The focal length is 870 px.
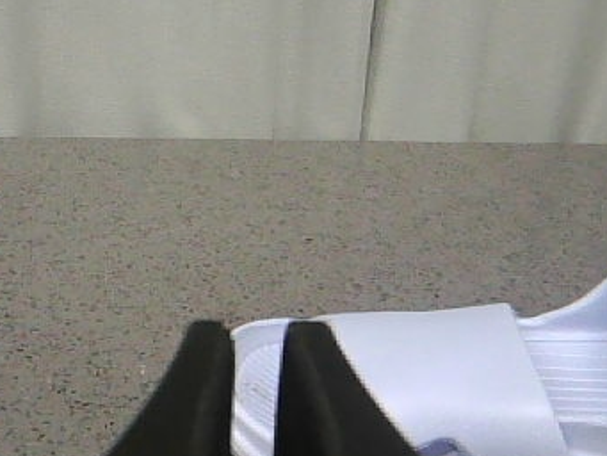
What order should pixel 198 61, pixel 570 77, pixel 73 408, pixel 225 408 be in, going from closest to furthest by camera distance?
pixel 225 408 → pixel 73 408 → pixel 198 61 → pixel 570 77

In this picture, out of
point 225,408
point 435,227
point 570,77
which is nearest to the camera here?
point 225,408

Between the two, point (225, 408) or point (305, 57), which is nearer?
point (225, 408)

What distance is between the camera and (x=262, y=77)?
0.646 meters

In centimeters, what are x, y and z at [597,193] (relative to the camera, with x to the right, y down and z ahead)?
(21.5, -2.7, 66.0)

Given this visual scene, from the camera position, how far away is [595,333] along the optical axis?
0.388 metres

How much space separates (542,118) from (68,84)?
0.391m

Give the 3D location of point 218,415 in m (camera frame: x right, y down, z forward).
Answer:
(-0.009, 0.018, 0.089)

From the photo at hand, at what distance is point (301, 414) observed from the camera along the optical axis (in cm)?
9.2

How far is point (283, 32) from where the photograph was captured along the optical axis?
63.5cm

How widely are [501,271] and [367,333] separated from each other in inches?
8.00

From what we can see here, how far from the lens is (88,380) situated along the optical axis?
0.390 m

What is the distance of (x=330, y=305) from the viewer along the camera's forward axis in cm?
47.0

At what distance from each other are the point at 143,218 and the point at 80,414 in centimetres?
17.8

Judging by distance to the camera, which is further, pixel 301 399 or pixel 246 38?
pixel 246 38

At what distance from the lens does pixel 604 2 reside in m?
0.704

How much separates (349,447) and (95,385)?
32.0cm

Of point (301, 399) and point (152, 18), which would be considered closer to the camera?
point (301, 399)

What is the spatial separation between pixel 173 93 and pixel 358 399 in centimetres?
56.1

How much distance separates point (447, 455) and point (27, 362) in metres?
0.189

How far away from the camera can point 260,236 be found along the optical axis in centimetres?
52.9

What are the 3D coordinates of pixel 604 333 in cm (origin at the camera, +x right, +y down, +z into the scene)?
(12.7, 4.4, 38.8)

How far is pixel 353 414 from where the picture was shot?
0.091 meters
